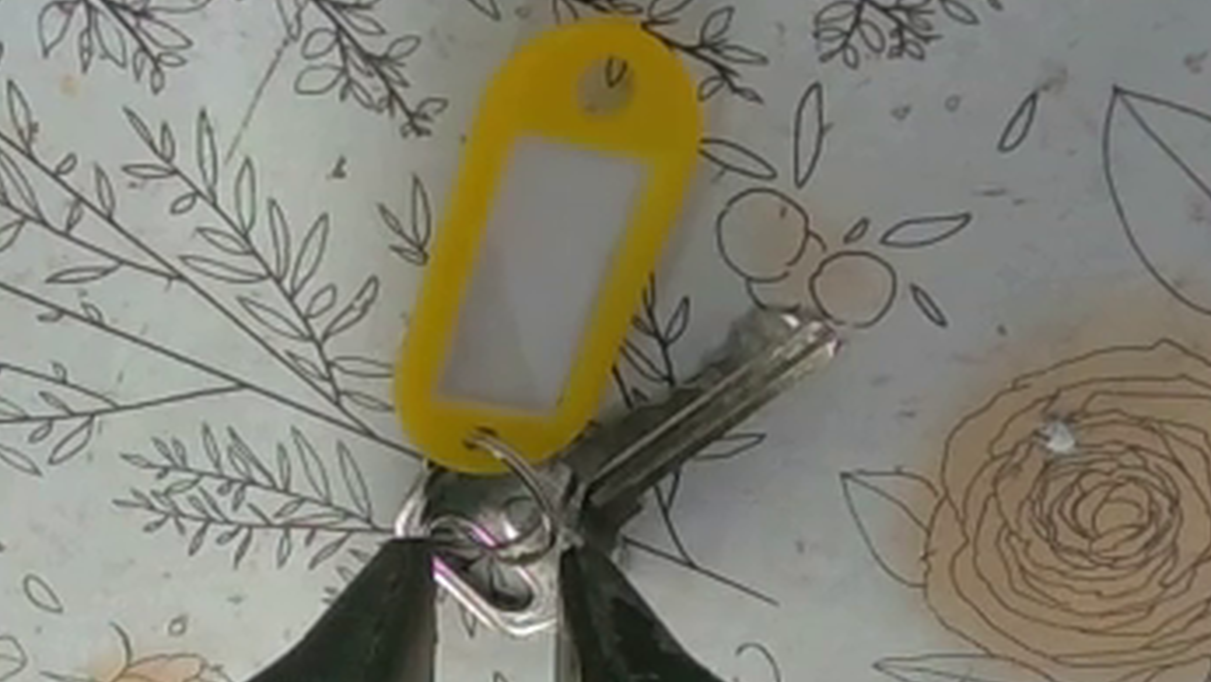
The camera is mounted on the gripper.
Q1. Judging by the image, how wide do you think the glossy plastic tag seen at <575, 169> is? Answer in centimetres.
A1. 2.1 cm

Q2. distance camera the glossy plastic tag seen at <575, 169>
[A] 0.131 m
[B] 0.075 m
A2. A

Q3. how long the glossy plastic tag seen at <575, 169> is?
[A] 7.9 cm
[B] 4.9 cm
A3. B

